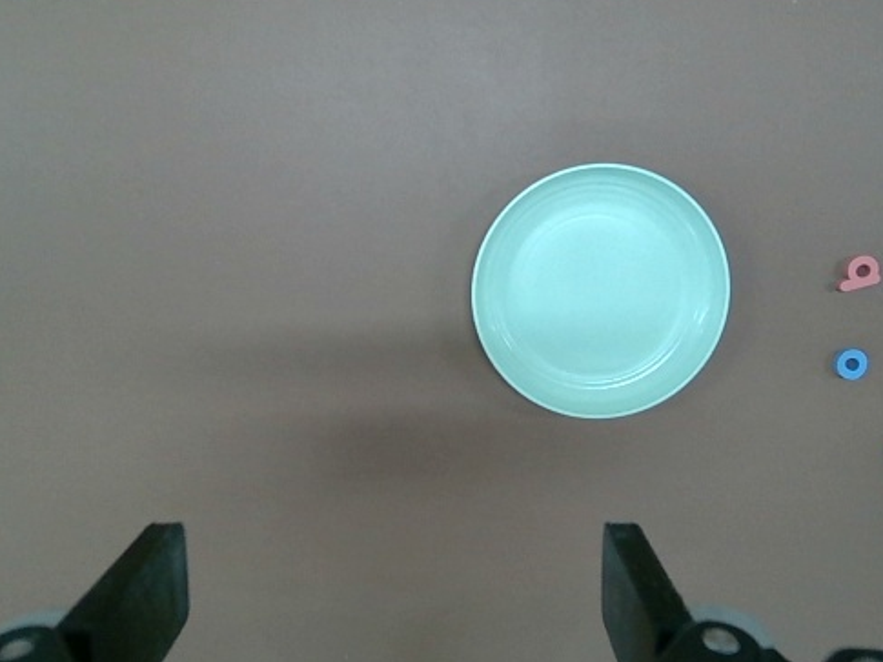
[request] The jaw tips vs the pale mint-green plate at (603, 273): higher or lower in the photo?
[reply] lower
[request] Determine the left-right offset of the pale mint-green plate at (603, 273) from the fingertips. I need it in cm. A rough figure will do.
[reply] 14 centimeters to the right
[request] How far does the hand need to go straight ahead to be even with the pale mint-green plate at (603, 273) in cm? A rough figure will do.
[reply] 40 centimeters
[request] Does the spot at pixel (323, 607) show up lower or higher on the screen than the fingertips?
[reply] lower
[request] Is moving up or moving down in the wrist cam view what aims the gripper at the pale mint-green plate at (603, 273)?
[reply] up
